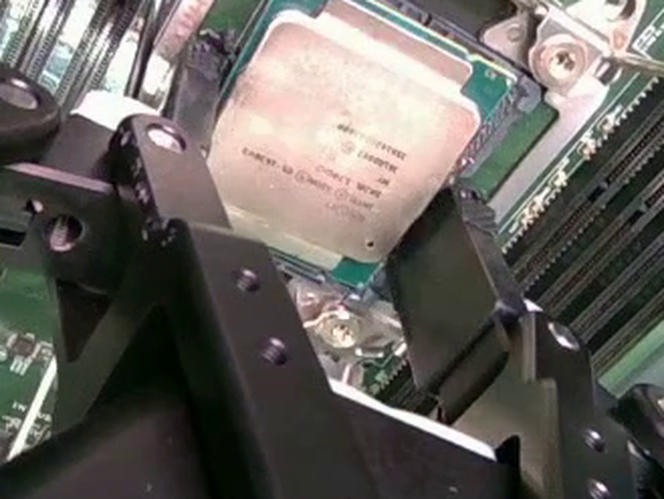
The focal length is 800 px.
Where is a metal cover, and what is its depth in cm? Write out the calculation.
Pixel: (342, 130)
Edges: (285, 250), (396, 27)
Size in pixels = sqrt((396 - 285)**2 + (250 - 27)**2) = 249 px
Actual size ~ 4.7 cm
Distance = focal length * actual size / size in pixels = 800 * 4.7 / 249 = 15.1 cm
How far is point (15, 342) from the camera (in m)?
0.18
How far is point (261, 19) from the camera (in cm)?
13.6
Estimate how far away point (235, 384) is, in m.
0.07
